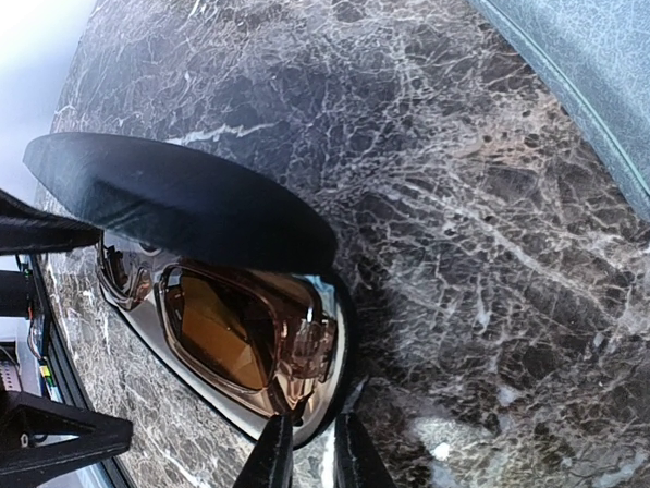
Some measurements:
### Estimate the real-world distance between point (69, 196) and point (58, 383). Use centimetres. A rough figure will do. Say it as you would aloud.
Thirty-eight centimetres.

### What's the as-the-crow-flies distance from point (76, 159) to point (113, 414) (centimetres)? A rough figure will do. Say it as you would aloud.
Twenty-two centimetres.

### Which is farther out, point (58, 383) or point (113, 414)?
Point (58, 383).

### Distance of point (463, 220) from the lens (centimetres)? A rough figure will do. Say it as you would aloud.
Nine centimetres.

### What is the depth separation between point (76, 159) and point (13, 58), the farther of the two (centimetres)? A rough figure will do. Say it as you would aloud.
Thirty-two centimetres.

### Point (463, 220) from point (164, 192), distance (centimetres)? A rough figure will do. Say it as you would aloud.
Seven centimetres.

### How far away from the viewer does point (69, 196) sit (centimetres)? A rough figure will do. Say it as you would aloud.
Seven centimetres.

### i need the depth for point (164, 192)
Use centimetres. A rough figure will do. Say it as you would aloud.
Seven centimetres.

